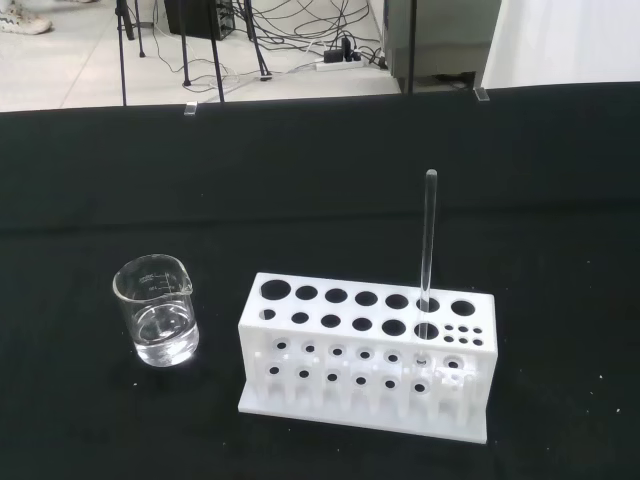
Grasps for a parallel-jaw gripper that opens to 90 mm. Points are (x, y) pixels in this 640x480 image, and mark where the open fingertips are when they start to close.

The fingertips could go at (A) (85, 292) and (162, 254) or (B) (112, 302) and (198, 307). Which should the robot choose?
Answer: B

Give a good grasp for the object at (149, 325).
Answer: [[108, 311], [200, 283]]

